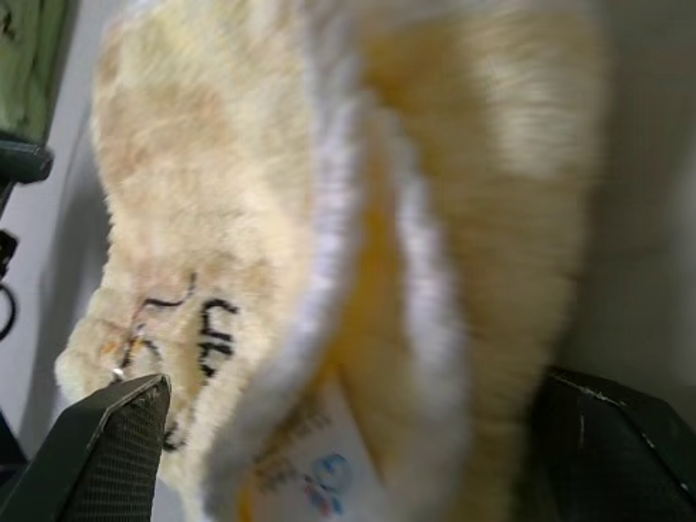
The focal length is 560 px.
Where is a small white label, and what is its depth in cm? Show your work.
Location: (315, 478)
Endpoints: (253, 497), (366, 451)
Span in pixels = sqrt((366 - 253)^2 + (497 - 451)^2) = 122 px
Real span ≈ 2.0 cm
Distance = focal length * real span / span in pixels = 560 * 2.0 / 122 = 9.2 cm
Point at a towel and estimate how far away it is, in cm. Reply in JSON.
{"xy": [363, 417], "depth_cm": 8.6}
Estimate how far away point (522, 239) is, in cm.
8.1
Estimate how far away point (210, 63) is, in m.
0.117
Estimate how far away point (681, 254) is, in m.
0.082
